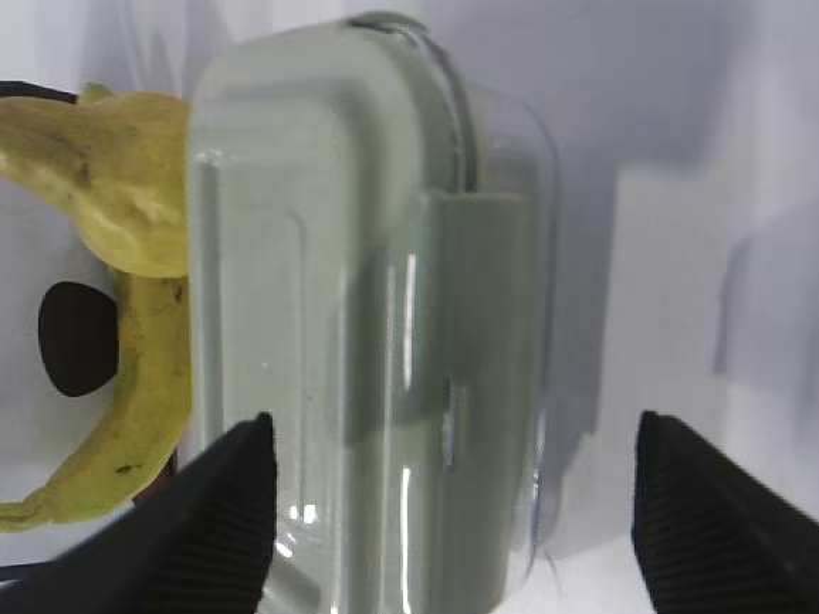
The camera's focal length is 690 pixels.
the pear at pixel (121, 170) relative offset (hand frame): 11 cm left, then 2 cm up, then 15 cm forward
the lunch box at pixel (371, 356) left/right of gripper: Left
the lunch box at pixel (371, 356) observed depth: 13 cm
